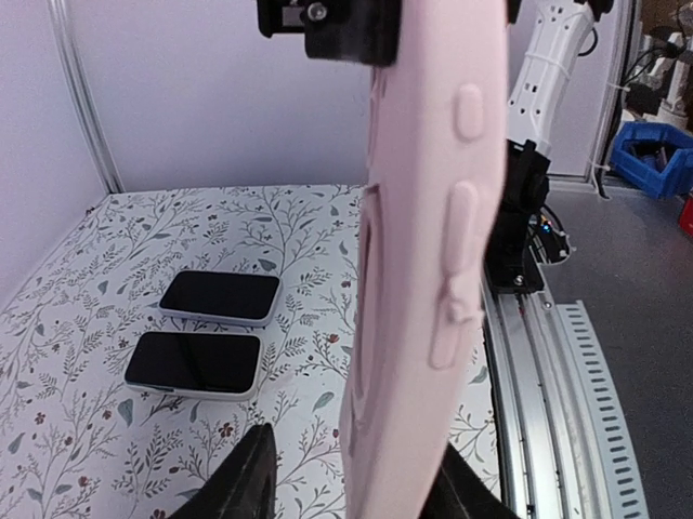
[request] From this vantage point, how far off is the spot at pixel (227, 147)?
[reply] 66.2 centimeters.
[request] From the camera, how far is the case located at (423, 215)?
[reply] 4.4 centimeters.
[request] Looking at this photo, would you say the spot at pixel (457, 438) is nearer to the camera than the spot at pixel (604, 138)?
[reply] Yes.
